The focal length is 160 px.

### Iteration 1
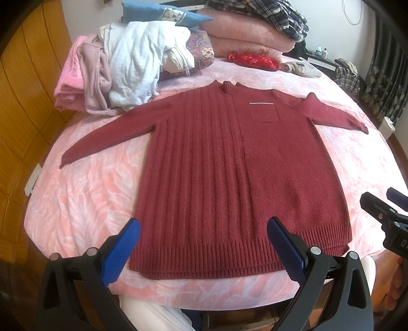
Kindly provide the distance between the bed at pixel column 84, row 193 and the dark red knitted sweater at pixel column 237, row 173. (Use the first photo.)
Approximately 39.2 cm

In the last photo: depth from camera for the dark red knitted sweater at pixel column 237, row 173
Approximately 31.8 cm


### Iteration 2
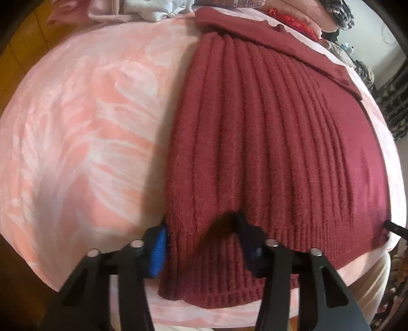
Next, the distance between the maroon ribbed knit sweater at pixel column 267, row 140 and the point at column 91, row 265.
Approximately 15.9 cm


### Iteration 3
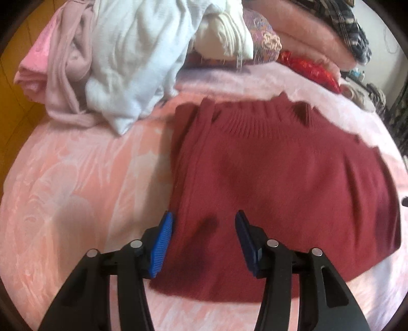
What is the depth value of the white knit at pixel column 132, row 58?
Approximately 18.1 cm

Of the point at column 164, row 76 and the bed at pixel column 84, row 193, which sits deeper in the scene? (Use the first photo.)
The point at column 164, row 76

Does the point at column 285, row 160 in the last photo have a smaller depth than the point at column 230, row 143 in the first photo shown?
Yes

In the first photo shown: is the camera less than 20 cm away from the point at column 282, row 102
No

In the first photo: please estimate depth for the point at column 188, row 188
Approximately 30.7 cm

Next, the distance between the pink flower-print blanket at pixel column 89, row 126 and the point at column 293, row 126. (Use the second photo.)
Approximately 21.6 cm

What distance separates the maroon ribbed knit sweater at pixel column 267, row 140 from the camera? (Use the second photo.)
Approximately 13.4 cm

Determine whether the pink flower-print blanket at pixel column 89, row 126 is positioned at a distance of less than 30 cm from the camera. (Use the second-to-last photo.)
Yes

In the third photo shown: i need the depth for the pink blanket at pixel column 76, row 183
Approximately 18.6 cm

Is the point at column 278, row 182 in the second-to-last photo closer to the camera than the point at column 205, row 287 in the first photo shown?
Yes

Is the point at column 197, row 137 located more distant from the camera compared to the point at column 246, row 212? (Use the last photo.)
Yes

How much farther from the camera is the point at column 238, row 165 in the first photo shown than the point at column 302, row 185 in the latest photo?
17.0 cm

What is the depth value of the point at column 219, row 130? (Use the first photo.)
Approximately 38.9 cm

